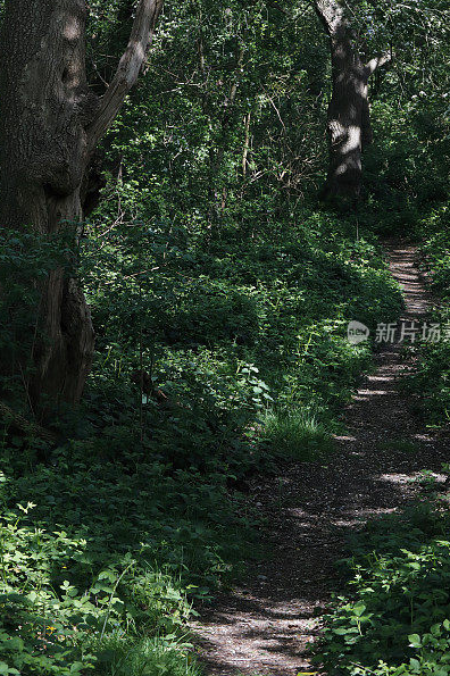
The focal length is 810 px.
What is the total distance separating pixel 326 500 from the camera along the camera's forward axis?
23.3 feet

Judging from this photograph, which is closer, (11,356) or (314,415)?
(11,356)

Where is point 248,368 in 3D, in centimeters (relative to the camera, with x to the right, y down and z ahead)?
(25, 33, 875)

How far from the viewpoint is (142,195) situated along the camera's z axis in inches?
462

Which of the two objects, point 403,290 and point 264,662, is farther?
point 403,290

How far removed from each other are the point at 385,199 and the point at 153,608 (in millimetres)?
20063

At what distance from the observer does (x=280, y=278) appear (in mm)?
13206

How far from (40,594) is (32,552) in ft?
1.48

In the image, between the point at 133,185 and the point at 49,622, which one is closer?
the point at 49,622

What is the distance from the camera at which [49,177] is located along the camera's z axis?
6.60 meters

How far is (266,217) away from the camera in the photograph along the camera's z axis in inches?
600

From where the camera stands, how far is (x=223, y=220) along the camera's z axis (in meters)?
14.2

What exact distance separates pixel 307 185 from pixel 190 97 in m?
6.46

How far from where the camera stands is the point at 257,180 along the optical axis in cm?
1551

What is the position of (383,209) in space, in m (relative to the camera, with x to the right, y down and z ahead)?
(4.37, -3.54, 22.28)

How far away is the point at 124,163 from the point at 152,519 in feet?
26.2

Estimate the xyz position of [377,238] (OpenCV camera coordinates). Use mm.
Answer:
(3726, -2439, 19724)

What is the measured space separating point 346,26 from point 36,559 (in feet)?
52.8

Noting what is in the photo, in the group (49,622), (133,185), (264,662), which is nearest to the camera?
(49,622)

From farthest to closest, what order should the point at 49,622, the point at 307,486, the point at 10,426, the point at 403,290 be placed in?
the point at 403,290 → the point at 307,486 → the point at 10,426 → the point at 49,622

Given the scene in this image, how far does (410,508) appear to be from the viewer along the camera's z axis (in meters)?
5.97

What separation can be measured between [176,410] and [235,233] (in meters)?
7.32

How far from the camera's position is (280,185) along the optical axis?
53.4 ft
